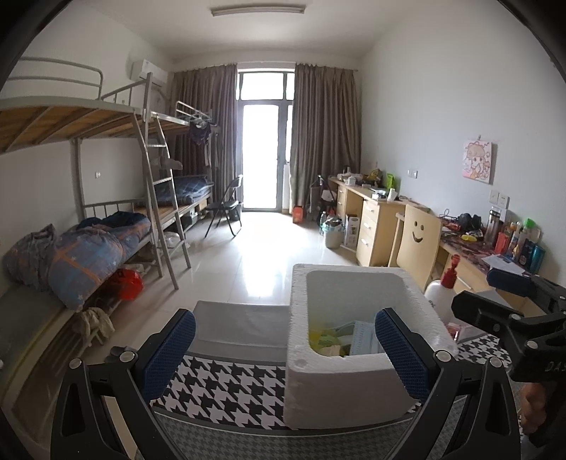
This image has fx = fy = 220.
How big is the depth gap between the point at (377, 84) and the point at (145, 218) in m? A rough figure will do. 0.8 m
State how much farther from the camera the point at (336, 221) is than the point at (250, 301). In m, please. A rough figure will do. 0.9 m
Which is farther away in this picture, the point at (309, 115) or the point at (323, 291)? the point at (309, 115)
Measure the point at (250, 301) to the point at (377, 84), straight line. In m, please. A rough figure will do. 3.3 m
